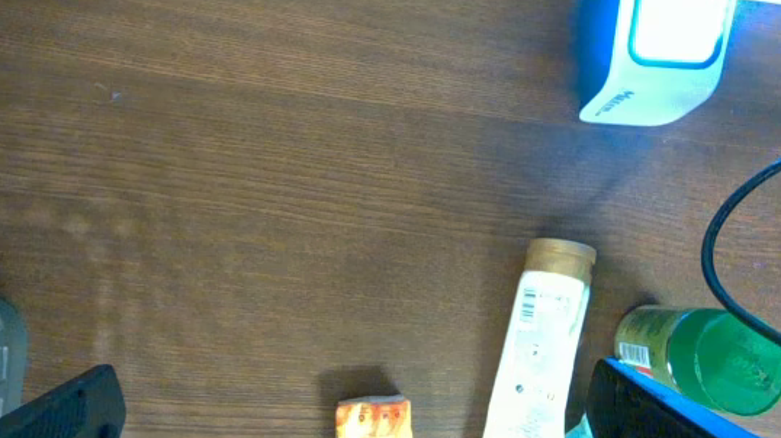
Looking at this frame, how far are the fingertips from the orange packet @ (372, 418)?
around 25.6 centimeters
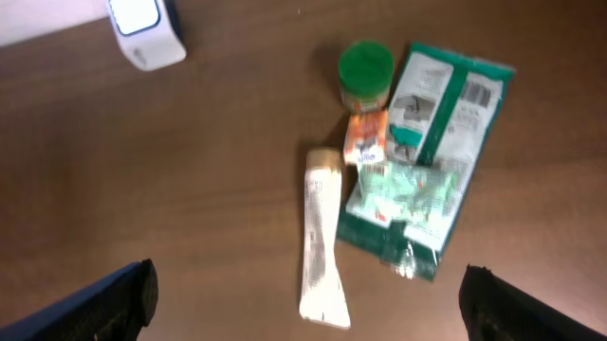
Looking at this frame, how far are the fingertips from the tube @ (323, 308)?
around 33.4 centimeters
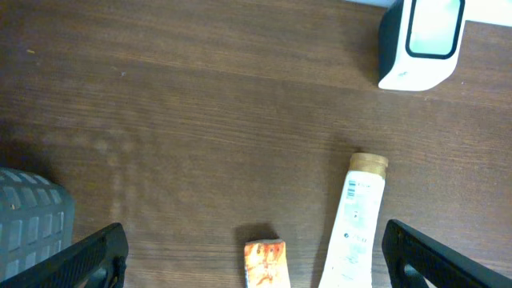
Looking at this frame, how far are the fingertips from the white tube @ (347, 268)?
around 30.1 centimeters
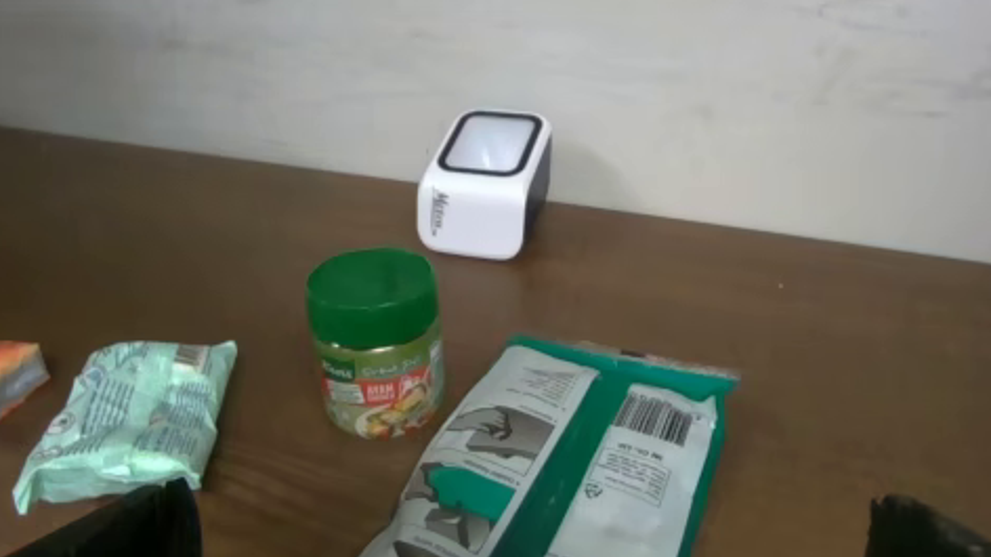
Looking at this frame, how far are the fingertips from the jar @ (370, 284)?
around 25.8 centimeters
